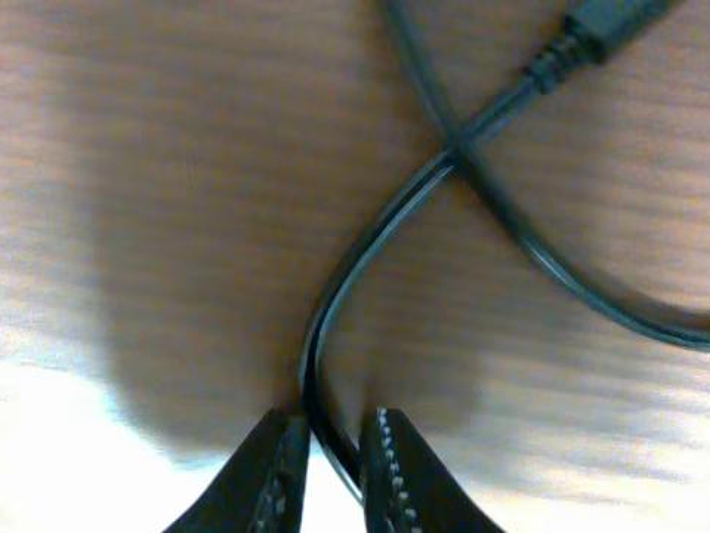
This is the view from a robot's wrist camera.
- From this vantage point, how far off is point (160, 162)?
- It's about 8.2cm away.
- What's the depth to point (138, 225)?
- That's 8.4cm.
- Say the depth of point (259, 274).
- The depth is 8.7cm.
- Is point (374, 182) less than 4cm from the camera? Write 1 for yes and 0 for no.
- 0
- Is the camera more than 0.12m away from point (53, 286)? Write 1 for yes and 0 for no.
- 0
